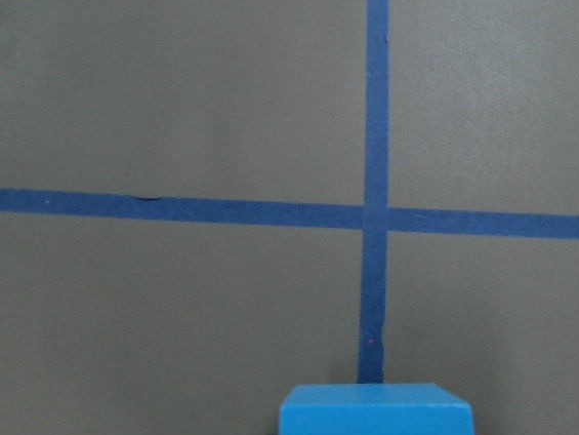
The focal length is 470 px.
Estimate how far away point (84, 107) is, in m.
0.207
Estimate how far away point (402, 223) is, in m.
0.195
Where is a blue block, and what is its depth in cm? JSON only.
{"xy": [322, 416], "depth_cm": 12.0}
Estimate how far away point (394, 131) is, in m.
0.204
